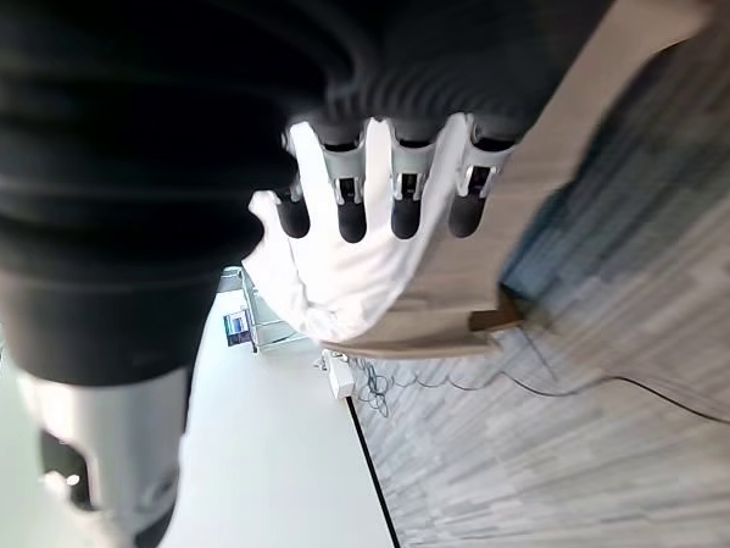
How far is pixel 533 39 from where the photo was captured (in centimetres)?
7.4

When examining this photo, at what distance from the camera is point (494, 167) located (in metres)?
0.14

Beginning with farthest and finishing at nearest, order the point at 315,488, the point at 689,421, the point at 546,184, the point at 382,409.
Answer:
the point at 315,488, the point at 382,409, the point at 689,421, the point at 546,184

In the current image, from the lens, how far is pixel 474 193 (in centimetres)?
15.9

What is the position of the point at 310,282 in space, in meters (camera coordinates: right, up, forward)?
(-0.083, -0.013, 0.576)

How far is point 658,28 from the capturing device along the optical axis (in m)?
0.34

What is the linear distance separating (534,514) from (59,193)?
1.28 m

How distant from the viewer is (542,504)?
993 mm

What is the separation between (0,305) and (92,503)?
3.6 centimetres

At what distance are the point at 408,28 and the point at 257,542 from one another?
2.86 meters

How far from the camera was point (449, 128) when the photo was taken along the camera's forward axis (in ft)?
1.14

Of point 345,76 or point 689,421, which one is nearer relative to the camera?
point 345,76

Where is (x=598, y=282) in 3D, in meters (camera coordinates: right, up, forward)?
(0.443, -0.018, 0.754)

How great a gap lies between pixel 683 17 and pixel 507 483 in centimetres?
113.2

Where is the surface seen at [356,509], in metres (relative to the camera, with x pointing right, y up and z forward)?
(-0.056, -1.556, 2.459)

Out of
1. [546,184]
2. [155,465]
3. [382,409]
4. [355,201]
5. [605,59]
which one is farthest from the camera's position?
[382,409]

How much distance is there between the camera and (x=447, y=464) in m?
1.41

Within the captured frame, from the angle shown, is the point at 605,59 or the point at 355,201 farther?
the point at 605,59

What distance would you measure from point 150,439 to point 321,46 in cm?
6.7

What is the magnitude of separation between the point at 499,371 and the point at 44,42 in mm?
1124

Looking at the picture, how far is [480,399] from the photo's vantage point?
1.14 m

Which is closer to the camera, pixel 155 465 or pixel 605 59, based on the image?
pixel 155 465

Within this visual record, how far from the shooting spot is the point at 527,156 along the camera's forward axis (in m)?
0.44
